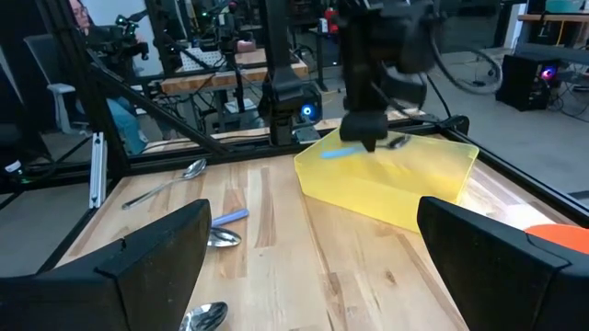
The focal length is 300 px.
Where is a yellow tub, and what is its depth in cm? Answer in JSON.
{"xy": [375, 183], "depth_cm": 42.1}
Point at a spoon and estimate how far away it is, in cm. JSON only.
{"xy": [195, 168], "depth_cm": 62.2}
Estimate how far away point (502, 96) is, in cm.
321.2
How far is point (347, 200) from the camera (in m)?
0.469
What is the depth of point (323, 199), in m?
0.502
